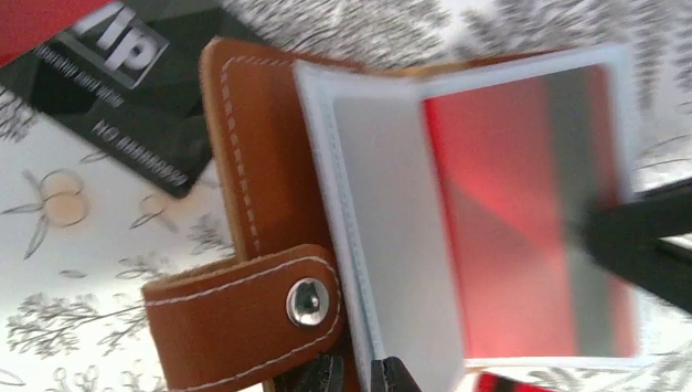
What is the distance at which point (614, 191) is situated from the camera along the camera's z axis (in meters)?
0.130

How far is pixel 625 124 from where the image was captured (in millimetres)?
126

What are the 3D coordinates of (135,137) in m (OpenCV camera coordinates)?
(-0.058, -0.016, 0.133)

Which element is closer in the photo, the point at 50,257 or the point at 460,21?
the point at 50,257

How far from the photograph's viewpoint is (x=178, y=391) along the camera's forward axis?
0.087 m

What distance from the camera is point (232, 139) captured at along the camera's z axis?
0.091 metres

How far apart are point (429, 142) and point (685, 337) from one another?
14.1 cm

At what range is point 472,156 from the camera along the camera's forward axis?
14.2cm

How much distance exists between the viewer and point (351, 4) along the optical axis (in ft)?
0.483

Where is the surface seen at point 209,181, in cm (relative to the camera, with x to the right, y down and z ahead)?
(-3.9, -0.4, 13.9)

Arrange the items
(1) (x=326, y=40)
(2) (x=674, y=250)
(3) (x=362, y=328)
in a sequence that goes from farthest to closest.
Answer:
1. (1) (x=326, y=40)
2. (2) (x=674, y=250)
3. (3) (x=362, y=328)

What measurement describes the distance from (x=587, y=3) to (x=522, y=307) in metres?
0.110

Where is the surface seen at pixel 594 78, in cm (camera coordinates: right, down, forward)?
(6.6, -3.1, 12.6)

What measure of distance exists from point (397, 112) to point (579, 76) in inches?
1.96

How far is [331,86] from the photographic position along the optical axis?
0.099 meters

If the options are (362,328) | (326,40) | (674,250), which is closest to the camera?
(362,328)

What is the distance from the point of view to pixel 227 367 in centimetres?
8.7

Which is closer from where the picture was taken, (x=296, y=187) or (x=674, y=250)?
(x=296, y=187)

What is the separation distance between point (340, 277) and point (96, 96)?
0.280 feet

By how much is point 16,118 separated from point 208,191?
52mm

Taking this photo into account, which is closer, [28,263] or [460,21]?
[28,263]

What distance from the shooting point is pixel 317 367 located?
0.084 meters

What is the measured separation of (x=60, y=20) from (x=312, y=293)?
100mm
